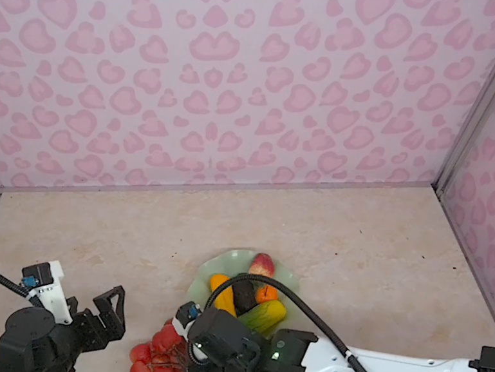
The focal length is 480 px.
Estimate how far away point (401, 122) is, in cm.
112.8
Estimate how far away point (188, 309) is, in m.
0.747
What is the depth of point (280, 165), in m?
1.223
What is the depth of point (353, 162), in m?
1.219
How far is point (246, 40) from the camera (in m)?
0.979
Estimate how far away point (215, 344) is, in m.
0.630
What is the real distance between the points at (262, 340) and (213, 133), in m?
0.635
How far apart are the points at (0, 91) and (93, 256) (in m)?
0.414
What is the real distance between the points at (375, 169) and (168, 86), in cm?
57.8
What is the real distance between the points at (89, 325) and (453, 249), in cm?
88.2
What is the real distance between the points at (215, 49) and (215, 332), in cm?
63.0
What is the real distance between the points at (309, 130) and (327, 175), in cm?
16.5
